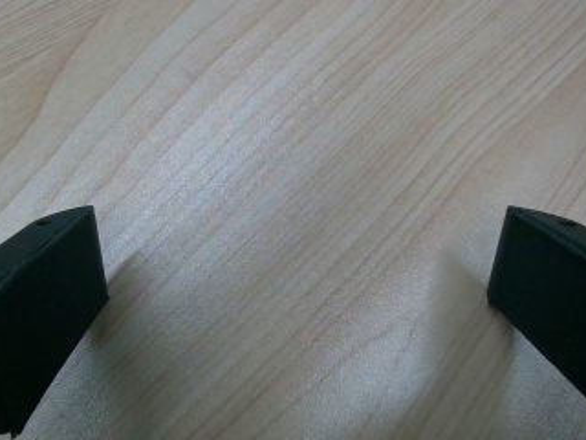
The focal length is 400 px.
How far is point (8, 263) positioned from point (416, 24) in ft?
0.446

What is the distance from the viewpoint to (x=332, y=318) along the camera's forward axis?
9.4 centimetres

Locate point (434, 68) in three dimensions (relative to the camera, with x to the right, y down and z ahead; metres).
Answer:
(0.044, -0.048, 0.128)

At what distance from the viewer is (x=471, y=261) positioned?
103 mm

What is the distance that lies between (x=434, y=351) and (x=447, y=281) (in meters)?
0.017

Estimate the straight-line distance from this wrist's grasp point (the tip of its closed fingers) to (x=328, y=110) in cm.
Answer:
3.6

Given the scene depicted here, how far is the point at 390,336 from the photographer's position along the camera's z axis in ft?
0.307

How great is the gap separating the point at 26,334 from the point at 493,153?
0.391ft

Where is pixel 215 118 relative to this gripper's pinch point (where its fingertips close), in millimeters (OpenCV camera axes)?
(-24, -32, 3)

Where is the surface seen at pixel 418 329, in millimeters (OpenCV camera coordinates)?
(29, 25, 95)

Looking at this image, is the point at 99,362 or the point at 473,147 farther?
the point at 473,147

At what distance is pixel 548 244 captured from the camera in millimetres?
74

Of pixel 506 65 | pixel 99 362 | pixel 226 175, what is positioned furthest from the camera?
pixel 506 65

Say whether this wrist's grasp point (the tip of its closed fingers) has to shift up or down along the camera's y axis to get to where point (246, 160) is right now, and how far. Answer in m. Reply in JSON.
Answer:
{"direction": "up", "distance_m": 0.019}

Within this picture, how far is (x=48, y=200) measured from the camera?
0.101 meters

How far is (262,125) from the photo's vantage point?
115mm

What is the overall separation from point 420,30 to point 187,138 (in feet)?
0.281

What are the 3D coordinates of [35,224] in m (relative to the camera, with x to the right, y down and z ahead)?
(-0.048, 0.001, 0.071)

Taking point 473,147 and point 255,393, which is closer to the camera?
point 255,393

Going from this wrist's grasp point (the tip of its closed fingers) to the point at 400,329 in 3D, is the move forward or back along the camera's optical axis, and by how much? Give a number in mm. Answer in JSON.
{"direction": "back", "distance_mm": 18}

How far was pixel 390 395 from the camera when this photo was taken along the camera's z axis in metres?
0.089

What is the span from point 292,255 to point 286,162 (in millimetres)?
27

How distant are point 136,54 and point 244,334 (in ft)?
0.309

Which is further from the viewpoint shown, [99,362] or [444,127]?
[444,127]

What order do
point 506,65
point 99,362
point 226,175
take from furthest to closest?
point 506,65
point 226,175
point 99,362

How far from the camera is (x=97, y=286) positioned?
81 mm

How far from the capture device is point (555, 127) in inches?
4.79
